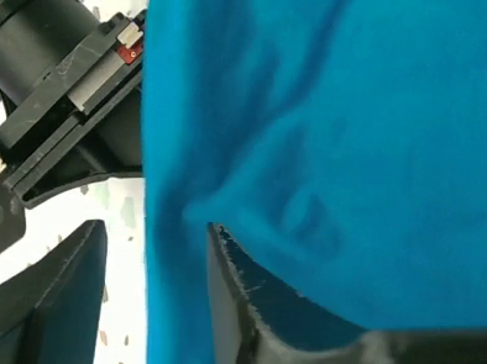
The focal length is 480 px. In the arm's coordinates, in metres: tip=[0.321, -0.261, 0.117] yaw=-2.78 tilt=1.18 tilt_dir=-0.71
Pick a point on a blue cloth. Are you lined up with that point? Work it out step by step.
Blue cloth: at (356, 86)
Spot straight below the gripper: (319, 223)
Offset right in the image: about 0.017 m
Offset up in the image: about 0.058 m
Image right, in the arm's axes = (cos(yaw), sin(yaw)) = (cos(-2.78), sin(-2.78)) = (-0.935, -0.354)
Image up, in the arm's axes = (-sin(yaw), cos(yaw)) = (0.354, -0.935)
Move = offset right * image right + offset up * image up = 0.017 * (-0.935, -0.354) + 0.058 * (0.354, -0.935) = (0.005, -0.060) m
Goal = tip + move = (0.321, -0.261) + (0.005, -0.060) = (0.326, -0.321) m
Length of the move = sqrt(0.005^2 + (-0.060)^2) = 0.060 m
Lined up (within 0.02 m)? 0.060 >= 0.02, so no
